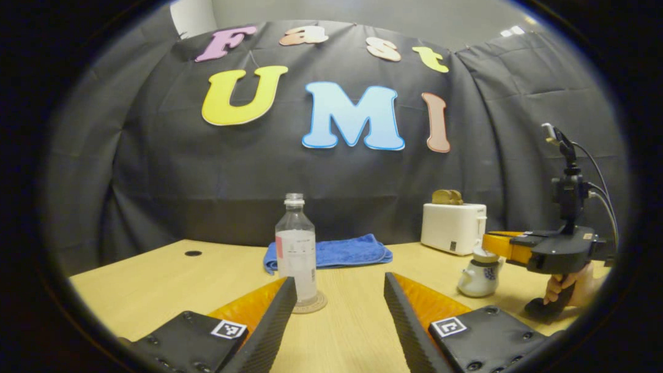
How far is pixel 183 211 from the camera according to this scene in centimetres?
56.9

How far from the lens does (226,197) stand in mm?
591

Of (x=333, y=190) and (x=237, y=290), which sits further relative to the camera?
(x=333, y=190)

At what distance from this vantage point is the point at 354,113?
661mm

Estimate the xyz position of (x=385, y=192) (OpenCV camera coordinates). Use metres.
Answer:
(0.188, 0.024, 0.663)

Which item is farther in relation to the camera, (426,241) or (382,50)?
(382,50)

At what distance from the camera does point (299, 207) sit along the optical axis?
1.011 feet

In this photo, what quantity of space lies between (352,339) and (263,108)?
29.77 inches

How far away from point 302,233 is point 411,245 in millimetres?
515

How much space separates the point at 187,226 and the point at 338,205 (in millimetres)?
580

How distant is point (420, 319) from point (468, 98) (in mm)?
1165

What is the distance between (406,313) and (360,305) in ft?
0.83

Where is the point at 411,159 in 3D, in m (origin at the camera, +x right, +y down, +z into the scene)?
(0.300, -0.117, 0.691)

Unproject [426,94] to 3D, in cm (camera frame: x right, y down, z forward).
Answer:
(43.6, -48.9, 73.9)

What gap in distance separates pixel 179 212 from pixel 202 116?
1.392 ft

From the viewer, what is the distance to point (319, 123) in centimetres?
63.8

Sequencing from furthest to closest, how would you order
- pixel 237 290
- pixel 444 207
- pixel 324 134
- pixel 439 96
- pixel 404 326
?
1. pixel 439 96
2. pixel 324 134
3. pixel 444 207
4. pixel 237 290
5. pixel 404 326

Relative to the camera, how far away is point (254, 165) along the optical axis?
0.61 m

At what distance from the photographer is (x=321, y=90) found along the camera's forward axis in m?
0.65

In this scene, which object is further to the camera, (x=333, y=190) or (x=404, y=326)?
(x=333, y=190)

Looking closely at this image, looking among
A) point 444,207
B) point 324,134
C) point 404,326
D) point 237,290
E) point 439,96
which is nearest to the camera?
point 404,326

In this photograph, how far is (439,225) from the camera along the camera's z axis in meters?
0.56

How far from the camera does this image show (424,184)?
69.6 cm
